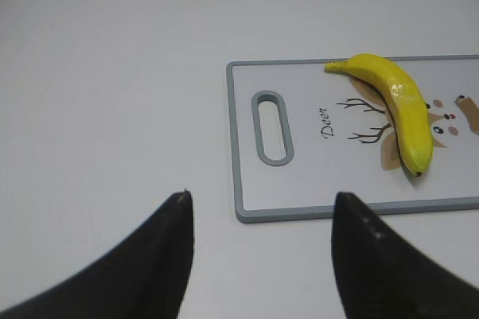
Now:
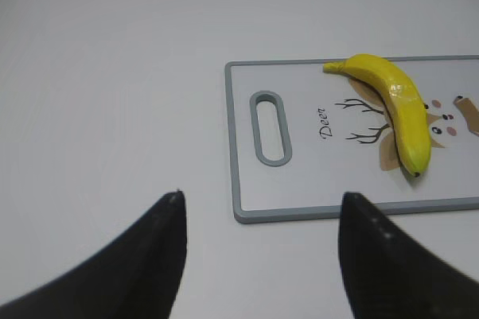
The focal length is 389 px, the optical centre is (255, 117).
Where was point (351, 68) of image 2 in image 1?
[352, 67]
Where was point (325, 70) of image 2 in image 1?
[326, 70]
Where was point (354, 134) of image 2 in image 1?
[356, 134]
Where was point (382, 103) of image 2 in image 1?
[383, 102]
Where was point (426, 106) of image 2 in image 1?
[428, 106]
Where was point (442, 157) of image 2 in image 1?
[444, 156]
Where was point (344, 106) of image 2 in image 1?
[345, 106]
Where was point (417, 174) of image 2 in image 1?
[419, 174]
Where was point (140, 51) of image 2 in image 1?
[142, 51]
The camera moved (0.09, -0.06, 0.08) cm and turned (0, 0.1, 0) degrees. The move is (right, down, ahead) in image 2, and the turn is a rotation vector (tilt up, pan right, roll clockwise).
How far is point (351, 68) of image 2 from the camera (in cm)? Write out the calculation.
Same point in image 1: (352, 67)
Lens distortion: small
Without the rotation = (352, 67) rotated by (0, -0.1, 0) degrees = (351, 67)
Parallax in y = 67 − 68 = -1 px, too small to triangulate
Depth by eye ≈ 49.4 cm
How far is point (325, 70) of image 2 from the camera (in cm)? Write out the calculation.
Same point in image 1: (326, 70)
Lens distortion: small
Without the rotation = (326, 70) rotated by (0, -0.1, 0) degrees = (325, 70)
Parallax in x = 325 − 325 = 0 px, too small to triangulate
Depth by eye ≈ 51.6 cm
